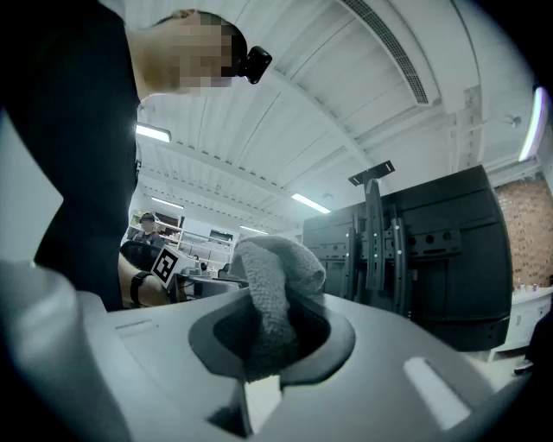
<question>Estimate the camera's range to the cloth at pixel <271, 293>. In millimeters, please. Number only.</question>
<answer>76</answer>
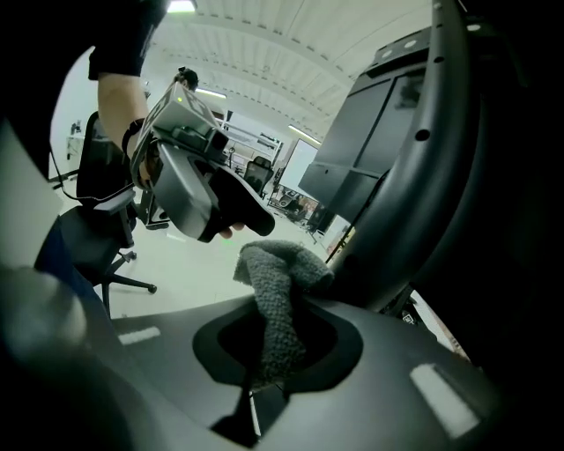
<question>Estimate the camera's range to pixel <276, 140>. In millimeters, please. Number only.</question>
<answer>4245</answer>
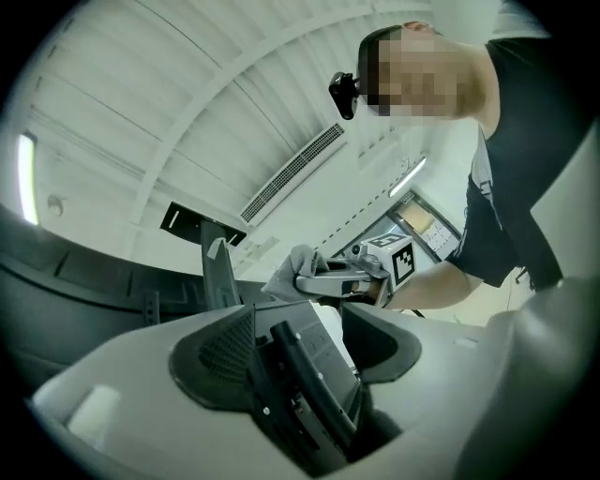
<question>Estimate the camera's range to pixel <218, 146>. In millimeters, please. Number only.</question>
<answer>1048</answer>
